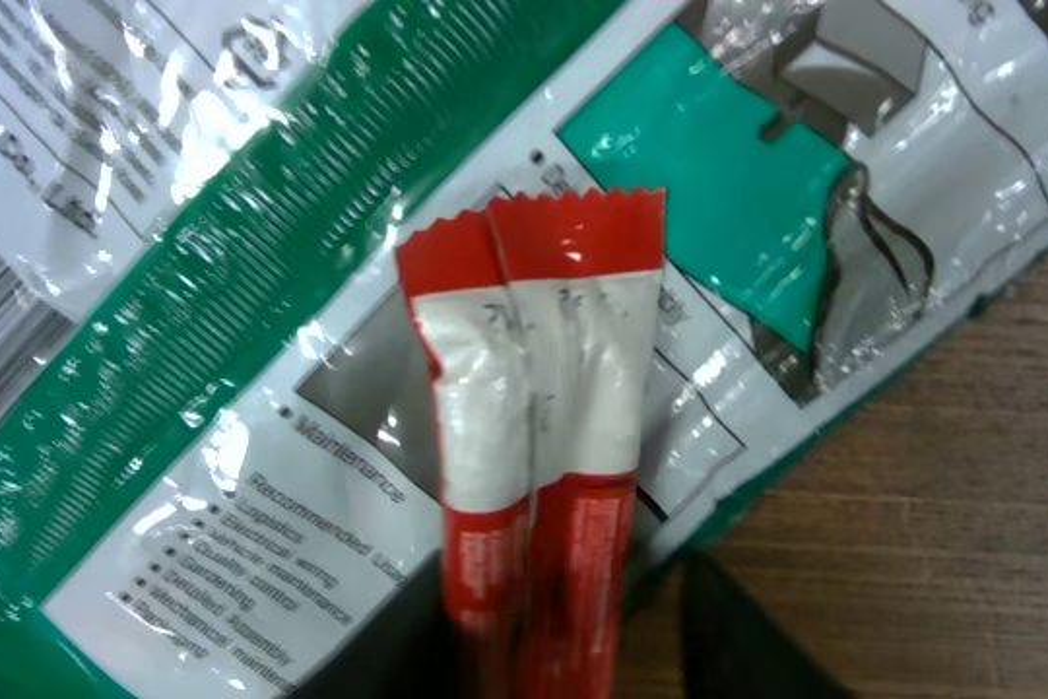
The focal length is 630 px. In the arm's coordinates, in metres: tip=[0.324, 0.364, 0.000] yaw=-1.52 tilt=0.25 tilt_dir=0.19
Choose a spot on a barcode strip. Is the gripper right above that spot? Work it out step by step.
Barcode strip: pixel (10, 331)
Going straight down, the gripper lands at: (571, 578)
Error right in the picture ≈ -0.077 m
Error up in the picture ≈ 0.038 m
Picture right, in the arm's axes = (cos(yaw), sin(yaw)) = (cos(-1.52), sin(-1.52)) = (0.051, -0.999)
Picture up, in the arm's axes = (-sin(yaw), cos(yaw)) = (0.999, 0.051)
Move = error right · picture right + error up · picture up = -0.077 · (0.051, -0.999) + 0.038 · (0.999, 0.051) = (0.034, 0.079) m
New position = tip + move = (0.324, 0.364) + (0.034, 0.079) = (0.358, 0.443) m
Distance to move = √(0.034² + 0.079²) = 0.086 m
Lined up (within 0.02 m)? 0.086 ≥ 0.02, so no
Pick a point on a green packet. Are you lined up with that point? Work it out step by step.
Green packet: pixel (200, 486)
Going straight down, the gripper lands at: (571, 578)
Error right in the picture ≈ -0.052 m
Error up in the picture ≈ 0.016 m
Picture right, in the arm's axes = (cos(yaw), sin(yaw)) = (cos(-1.52), sin(-1.52)) = (0.051, -0.999)
Picture up, in the arm's axes = (-sin(yaw), cos(yaw)) = (0.999, 0.051)
Move = error right · picture right + error up · picture up = -0.052 · (0.051, -0.999) + 0.016 · (0.999, 0.051) = (0.013, 0.053) m
New position = tip + move = (0.324, 0.364) + (0.013, 0.053) = (0.337, 0.417) m
Distance to move = √(0.013² + 0.053²) = 0.055 m
Lined up (within 0.02 m)? 0.055 ≥ 0.02, so no
